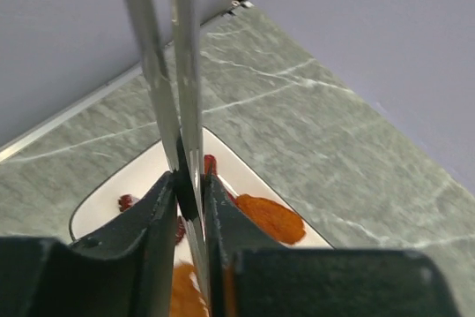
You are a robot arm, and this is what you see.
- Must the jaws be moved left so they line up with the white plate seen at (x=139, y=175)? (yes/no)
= yes
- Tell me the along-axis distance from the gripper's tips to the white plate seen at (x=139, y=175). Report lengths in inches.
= 3.2
